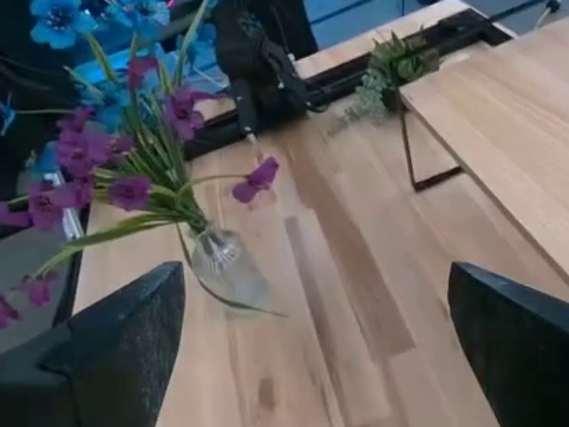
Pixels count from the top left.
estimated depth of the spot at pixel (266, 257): 57 cm
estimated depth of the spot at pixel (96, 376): 6 cm
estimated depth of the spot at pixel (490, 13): 228 cm
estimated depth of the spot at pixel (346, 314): 48 cm
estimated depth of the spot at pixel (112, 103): 34 cm
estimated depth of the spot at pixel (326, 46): 261 cm
